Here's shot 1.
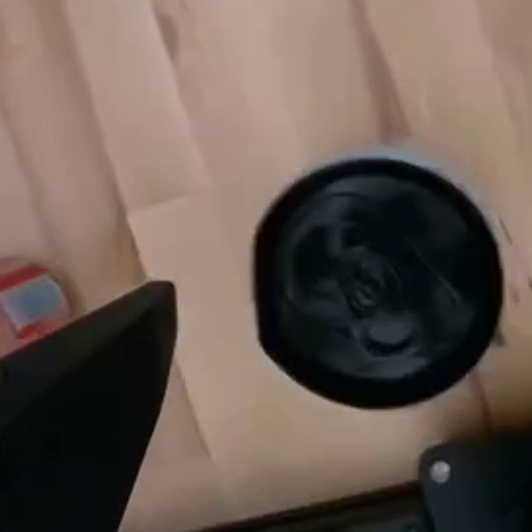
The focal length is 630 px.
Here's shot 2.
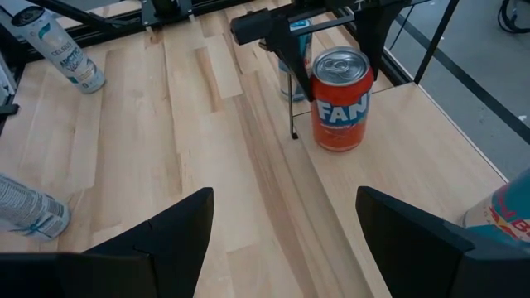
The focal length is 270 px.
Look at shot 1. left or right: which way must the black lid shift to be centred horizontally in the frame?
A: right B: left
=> B
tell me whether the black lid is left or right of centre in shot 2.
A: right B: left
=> B
